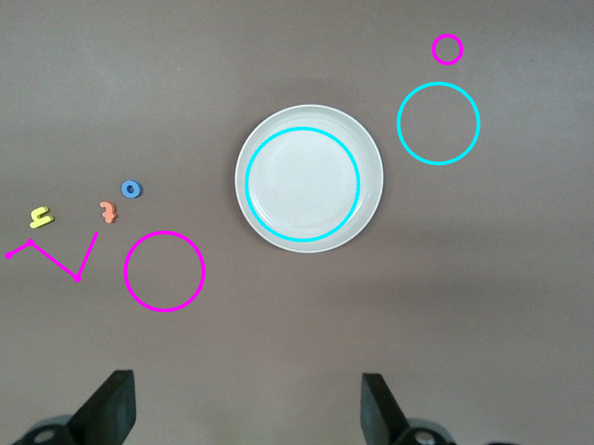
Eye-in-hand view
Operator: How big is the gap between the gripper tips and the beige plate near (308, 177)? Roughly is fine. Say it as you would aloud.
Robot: four hundred seven millimetres
